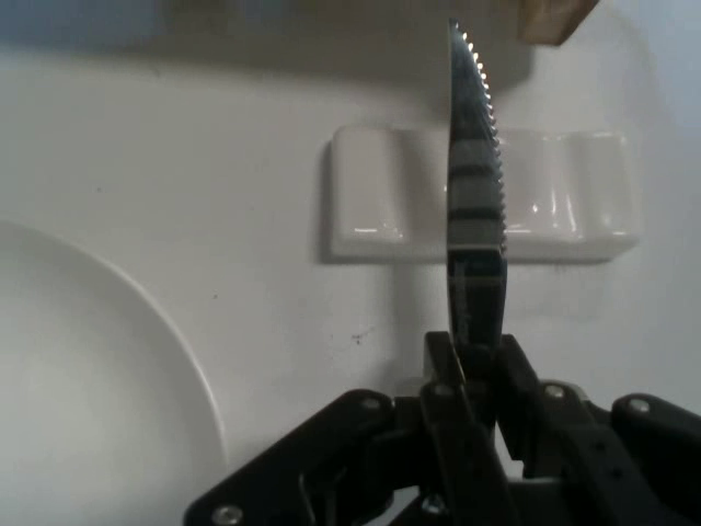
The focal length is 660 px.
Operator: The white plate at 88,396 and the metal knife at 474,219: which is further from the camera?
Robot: The white plate is further away.
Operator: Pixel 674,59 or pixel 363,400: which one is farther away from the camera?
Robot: Pixel 674,59, by depth.
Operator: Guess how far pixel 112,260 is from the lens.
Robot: 223 millimetres or so.
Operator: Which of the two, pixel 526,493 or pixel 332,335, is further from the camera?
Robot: Pixel 332,335 is deeper.
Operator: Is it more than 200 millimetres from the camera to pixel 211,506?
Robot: No
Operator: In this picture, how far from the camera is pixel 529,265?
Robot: 233 millimetres.
